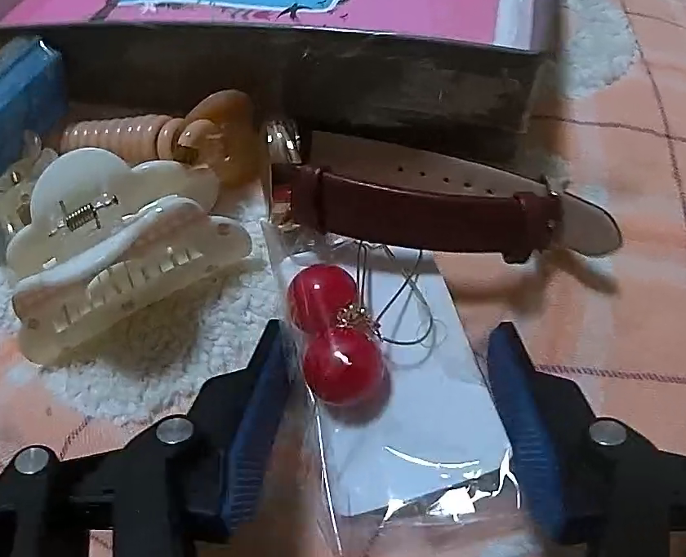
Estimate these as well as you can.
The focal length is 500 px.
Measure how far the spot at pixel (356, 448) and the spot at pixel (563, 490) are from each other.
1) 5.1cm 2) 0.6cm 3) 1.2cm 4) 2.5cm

1

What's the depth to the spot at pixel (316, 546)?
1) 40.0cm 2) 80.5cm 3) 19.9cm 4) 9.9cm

4

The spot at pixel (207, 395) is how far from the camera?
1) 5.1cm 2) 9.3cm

2

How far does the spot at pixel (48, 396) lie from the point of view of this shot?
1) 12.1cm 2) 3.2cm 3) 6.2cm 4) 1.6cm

1

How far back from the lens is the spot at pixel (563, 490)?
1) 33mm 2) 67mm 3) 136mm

2

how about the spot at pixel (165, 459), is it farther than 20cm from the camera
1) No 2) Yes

1

